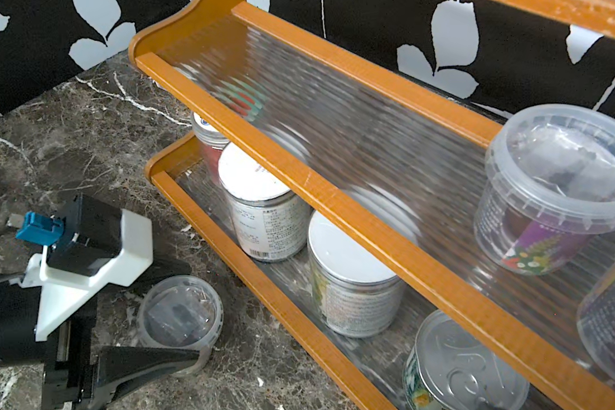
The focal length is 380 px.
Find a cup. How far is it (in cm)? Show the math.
Location: (181, 313)
Edge pixels: (150, 289), (211, 349)
Size in pixels = sqrt((211 - 150)^2 + (349 - 289)^2) = 86 px
Physical size ≈ 7.1 cm
Depth = focal length * physical size / size in pixels = 380 * 7.1 / 86 = 31.4 cm
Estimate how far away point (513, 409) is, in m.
0.245
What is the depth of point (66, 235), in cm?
21.9
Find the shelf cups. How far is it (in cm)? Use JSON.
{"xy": [566, 188], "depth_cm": 17.7}
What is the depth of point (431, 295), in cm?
21.2
